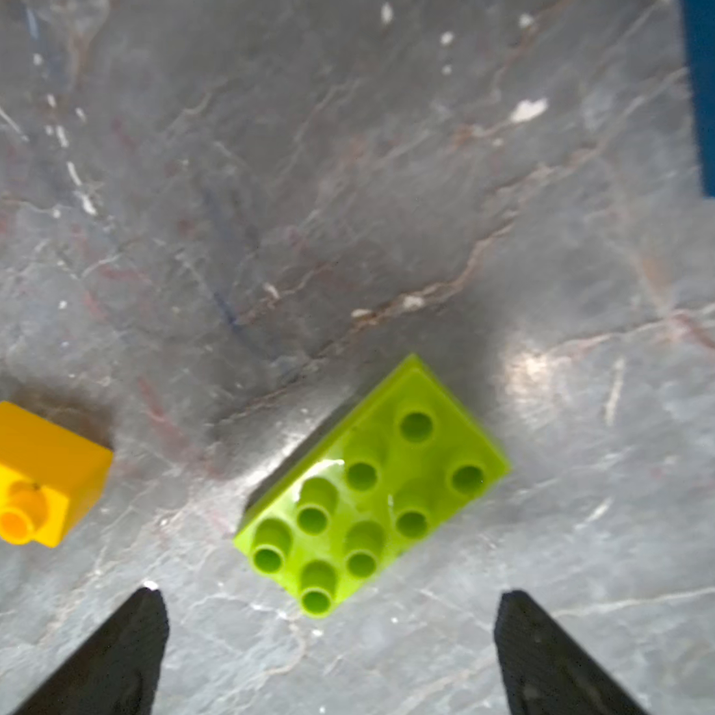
Interpolating halfway from the yellow brick @ x=15, y=470 toward the studded lime-green brick @ x=409, y=459, is the new point to the right or left of where you started?
right

Reading the objects left to right like words in a sentence, does the studded lime-green brick @ x=409, y=459 come after or before the yellow brick @ x=15, y=470?
after

